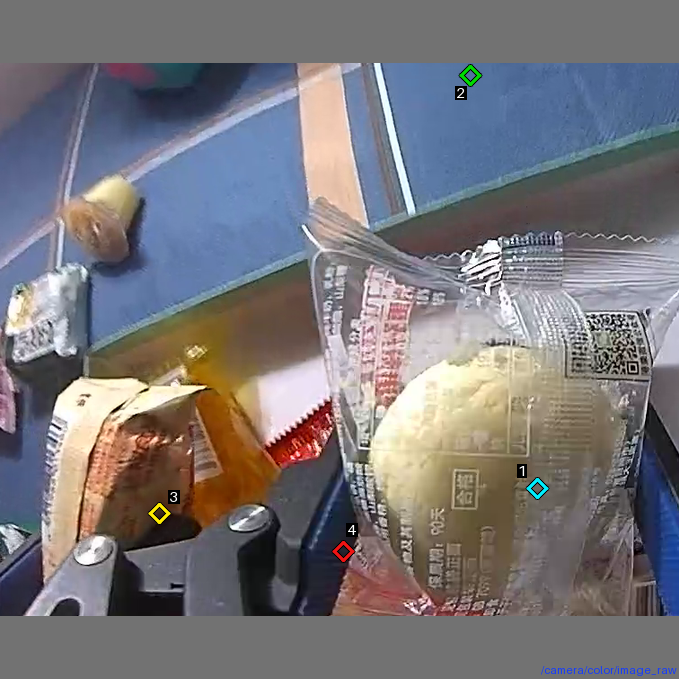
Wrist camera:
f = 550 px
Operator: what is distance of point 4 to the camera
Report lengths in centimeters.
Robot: 10.0 cm
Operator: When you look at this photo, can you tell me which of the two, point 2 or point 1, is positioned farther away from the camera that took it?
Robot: point 2
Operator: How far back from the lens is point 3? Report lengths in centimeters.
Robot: 13.8 cm
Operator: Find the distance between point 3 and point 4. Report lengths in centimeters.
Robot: 6.2 cm
